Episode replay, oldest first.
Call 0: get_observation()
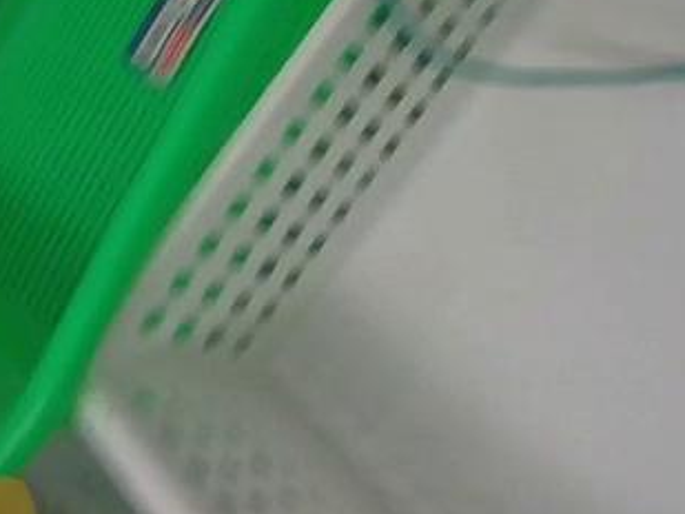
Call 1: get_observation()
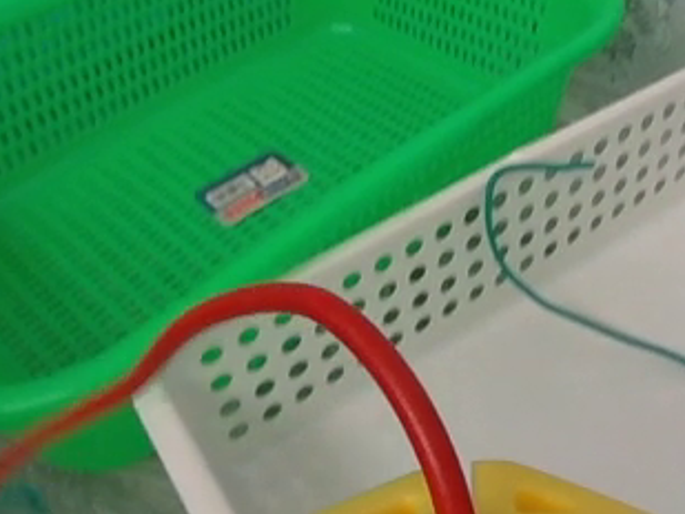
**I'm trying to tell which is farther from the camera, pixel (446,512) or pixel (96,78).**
Pixel (96,78).

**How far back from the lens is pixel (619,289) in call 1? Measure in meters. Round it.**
Approximately 0.40 meters.

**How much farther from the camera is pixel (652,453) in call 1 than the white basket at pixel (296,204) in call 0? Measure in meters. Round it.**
0.05 meters.

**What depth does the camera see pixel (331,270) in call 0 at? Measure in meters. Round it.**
Approximately 0.33 meters.

